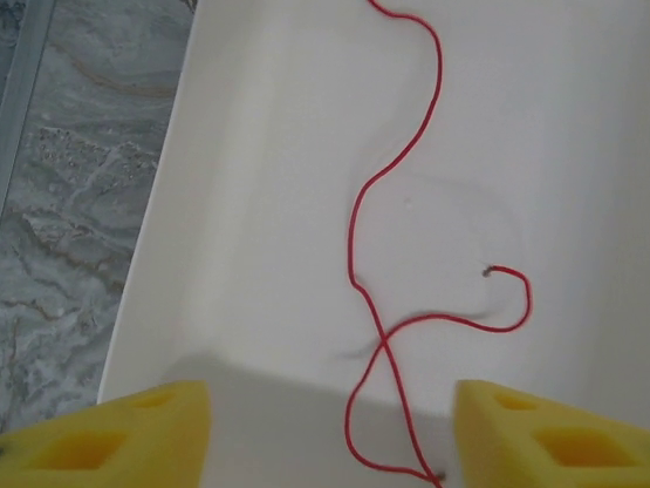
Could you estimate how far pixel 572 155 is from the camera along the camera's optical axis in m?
0.275

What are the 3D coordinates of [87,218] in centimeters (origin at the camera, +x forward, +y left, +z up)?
(31.4, 16.4, 1.7)

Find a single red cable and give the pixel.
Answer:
(353, 232)

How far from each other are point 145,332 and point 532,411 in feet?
0.699

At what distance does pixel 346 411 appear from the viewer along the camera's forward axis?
11.07 inches

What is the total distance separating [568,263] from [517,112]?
97mm

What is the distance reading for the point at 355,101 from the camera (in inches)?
11.68

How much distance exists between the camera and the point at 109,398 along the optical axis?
0.737 feet

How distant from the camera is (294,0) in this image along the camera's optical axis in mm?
305

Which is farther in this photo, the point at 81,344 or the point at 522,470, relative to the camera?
the point at 81,344

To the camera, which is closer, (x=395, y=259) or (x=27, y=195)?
(x=395, y=259)

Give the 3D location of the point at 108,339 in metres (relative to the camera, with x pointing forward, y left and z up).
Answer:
(0.304, 0.144, -0.063)

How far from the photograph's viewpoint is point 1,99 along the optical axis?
36.0 centimetres

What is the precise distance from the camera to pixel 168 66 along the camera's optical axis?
0.319 m

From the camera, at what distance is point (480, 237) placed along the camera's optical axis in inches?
11.00

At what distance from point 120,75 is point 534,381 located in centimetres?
33.8

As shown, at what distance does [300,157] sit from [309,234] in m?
0.050

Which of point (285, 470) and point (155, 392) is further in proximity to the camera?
point (285, 470)
